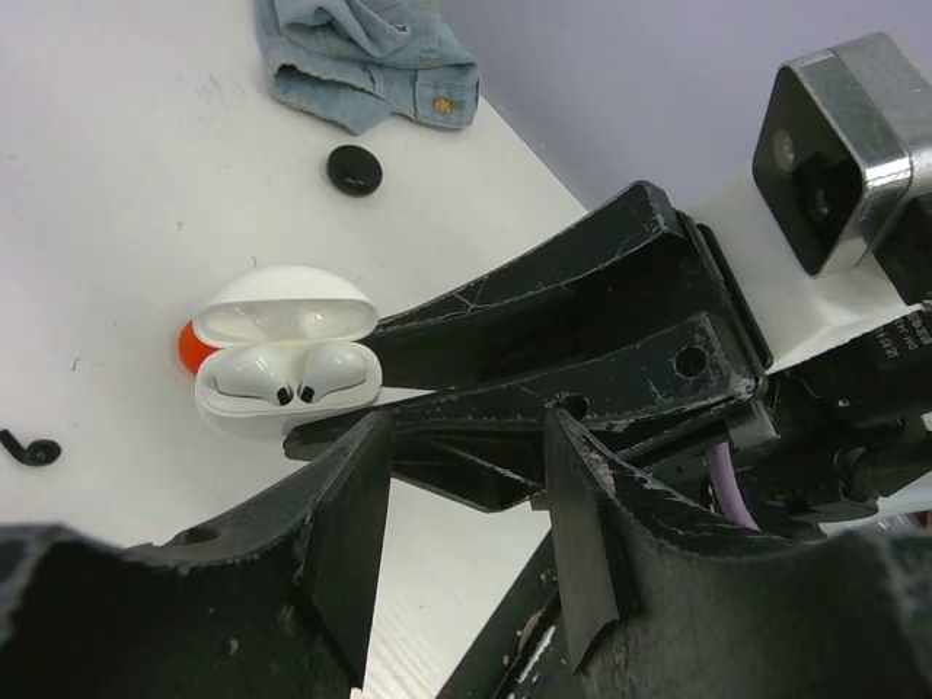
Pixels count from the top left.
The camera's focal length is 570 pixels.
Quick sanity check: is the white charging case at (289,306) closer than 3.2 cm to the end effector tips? nope
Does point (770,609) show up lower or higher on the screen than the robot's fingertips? Point (770,609) is lower in the 2D image.
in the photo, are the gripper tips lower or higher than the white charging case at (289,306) The gripper tips are lower in the photo.
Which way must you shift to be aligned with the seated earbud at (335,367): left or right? For the seated earbud at (335,367), it's left.
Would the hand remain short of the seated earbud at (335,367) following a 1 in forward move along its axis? nope
